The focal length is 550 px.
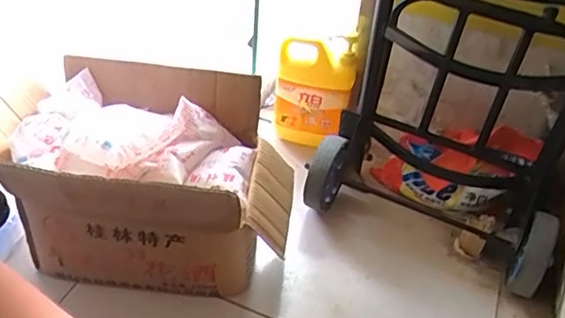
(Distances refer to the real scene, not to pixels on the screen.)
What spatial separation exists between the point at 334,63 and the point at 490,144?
320mm

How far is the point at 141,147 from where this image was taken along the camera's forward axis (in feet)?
2.382

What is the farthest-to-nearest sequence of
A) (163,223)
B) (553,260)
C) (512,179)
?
(512,179)
(553,260)
(163,223)

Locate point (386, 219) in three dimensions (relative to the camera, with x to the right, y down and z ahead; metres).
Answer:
(0.191, 0.111, 1.009)

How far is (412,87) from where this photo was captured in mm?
1024

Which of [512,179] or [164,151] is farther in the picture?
[512,179]

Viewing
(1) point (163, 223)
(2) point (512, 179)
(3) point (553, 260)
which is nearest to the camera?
(1) point (163, 223)

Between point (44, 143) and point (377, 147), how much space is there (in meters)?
0.589

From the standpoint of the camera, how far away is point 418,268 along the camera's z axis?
0.934 meters

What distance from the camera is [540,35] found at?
78.8 cm

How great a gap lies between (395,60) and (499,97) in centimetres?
20.8

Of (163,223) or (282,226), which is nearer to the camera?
(163,223)

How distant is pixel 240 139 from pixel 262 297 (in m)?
0.243

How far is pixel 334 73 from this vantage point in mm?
1059

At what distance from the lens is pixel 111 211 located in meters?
0.711

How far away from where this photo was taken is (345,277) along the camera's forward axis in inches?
35.00

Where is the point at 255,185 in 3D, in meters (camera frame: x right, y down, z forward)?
(-0.040, 0.039, 0.813)

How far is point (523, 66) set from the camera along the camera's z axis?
89.8 cm

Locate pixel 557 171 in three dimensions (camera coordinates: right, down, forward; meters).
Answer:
(0.435, 0.019, 0.871)

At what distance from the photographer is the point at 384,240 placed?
0.978 m

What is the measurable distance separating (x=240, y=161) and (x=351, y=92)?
348mm

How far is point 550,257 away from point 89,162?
0.673 m

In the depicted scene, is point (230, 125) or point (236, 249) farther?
point (230, 125)
